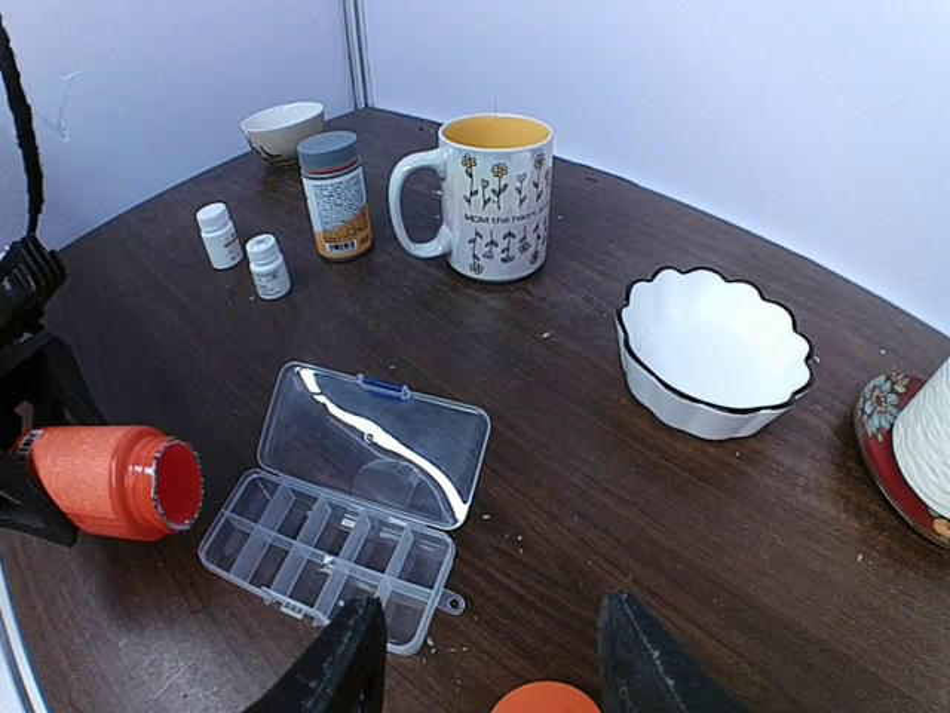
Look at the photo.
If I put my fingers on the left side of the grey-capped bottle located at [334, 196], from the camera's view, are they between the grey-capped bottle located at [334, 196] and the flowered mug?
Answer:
No
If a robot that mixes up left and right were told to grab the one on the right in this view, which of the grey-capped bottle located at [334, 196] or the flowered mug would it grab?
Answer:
The grey-capped bottle
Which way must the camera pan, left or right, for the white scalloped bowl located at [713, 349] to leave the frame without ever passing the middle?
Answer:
Left
